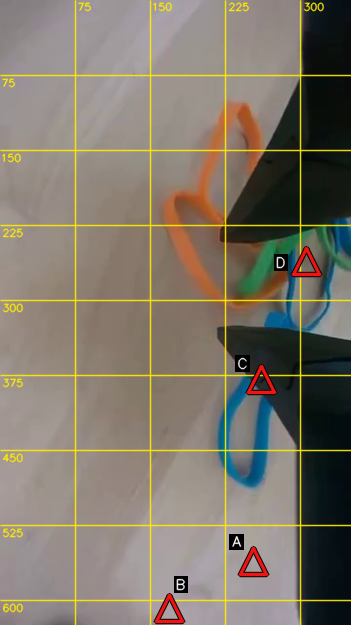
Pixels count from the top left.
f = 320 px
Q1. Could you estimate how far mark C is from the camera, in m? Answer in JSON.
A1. {"answer_m": 0.072}

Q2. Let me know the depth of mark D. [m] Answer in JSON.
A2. {"answer_m": 0.155}

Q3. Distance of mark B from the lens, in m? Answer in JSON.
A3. {"answer_m": 0.126}

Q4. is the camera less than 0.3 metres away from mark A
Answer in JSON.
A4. {"answer": true}

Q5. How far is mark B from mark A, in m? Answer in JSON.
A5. {"answer_m": 0.041}

